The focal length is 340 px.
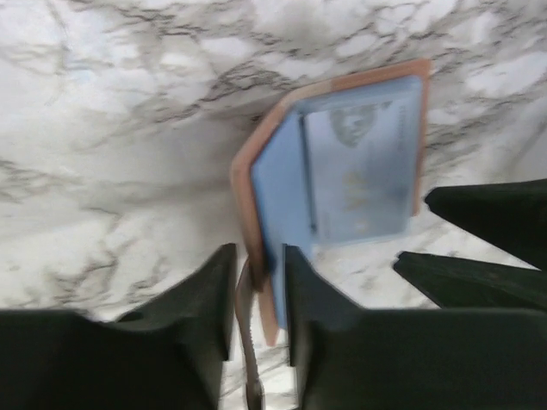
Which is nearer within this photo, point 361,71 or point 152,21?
point 152,21

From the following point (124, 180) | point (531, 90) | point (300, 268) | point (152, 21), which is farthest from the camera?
point (531, 90)

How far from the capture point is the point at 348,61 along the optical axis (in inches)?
6.82

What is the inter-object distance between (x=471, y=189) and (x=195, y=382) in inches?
6.00

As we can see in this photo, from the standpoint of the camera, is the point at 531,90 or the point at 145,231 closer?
the point at 145,231

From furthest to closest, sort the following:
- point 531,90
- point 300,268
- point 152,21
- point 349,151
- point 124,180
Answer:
1. point 531,90
2. point 349,151
3. point 124,180
4. point 152,21
5. point 300,268

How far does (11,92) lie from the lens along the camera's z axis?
0.129 metres

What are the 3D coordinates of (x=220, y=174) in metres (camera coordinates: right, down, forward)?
(-0.028, -0.016, 0.177)

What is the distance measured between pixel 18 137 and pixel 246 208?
0.323ft

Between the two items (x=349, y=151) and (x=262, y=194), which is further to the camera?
(x=349, y=151)

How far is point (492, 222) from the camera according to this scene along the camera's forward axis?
0.165 meters

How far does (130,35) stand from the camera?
134 mm

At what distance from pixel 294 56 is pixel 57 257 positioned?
153 millimetres

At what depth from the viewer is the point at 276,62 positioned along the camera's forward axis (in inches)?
6.31

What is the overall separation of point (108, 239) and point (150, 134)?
2.33 inches

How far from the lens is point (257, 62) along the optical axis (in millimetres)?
157

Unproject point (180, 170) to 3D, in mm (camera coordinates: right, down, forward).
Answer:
(-46, -17, 169)

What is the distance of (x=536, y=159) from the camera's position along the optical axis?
10.60 inches

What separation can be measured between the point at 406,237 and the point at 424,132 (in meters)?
0.085

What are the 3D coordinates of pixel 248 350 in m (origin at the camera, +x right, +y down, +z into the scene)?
(-0.010, 0.059, 0.137)

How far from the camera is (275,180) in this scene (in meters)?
0.140

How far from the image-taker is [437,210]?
179 millimetres

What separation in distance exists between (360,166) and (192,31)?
0.107m
